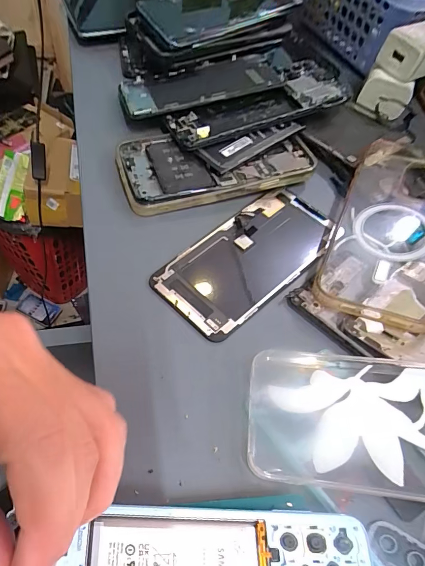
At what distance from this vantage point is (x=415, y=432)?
0.212 metres

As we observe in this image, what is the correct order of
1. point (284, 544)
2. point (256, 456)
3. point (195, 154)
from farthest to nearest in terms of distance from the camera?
point (195, 154) > point (256, 456) > point (284, 544)

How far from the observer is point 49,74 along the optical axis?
4.775ft

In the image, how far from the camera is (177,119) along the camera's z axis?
14.07 inches

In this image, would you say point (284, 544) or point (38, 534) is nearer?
point (38, 534)

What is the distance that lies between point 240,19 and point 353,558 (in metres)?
0.461

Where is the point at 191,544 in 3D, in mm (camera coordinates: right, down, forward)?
(-9, 128, 141)

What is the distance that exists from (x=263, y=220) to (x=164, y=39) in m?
0.207

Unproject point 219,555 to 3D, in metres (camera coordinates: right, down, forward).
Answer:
(0.005, 0.133, 0.141)

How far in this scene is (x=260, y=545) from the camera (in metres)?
0.148

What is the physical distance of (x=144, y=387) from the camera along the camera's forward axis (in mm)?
215

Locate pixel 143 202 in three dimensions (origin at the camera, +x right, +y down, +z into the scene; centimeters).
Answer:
(-6.0, -5.6, 29.8)

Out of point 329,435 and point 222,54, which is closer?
point 329,435

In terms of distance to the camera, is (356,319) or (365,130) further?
(365,130)

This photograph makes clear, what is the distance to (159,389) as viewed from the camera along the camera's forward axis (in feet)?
0.707

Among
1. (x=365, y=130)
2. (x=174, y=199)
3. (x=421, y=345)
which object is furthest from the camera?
(x=365, y=130)

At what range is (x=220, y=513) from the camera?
15.3cm

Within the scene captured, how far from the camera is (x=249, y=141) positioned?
35.0 centimetres

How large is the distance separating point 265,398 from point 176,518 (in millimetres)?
94

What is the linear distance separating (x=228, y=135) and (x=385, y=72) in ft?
0.525

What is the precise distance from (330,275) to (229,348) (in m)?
0.100

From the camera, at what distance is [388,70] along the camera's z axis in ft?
1.342

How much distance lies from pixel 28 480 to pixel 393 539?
0.205m
